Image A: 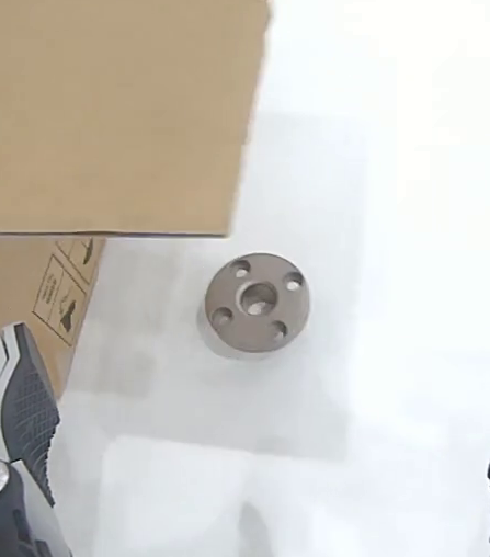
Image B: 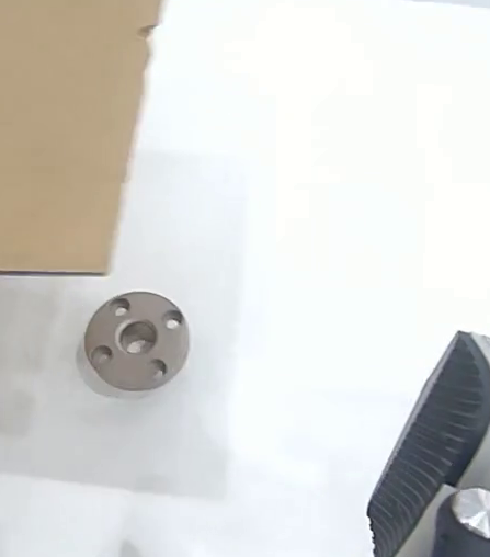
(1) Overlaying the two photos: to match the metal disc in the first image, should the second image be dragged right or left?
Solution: right
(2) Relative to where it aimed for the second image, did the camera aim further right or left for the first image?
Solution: left
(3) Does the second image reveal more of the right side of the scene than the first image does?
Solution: yes
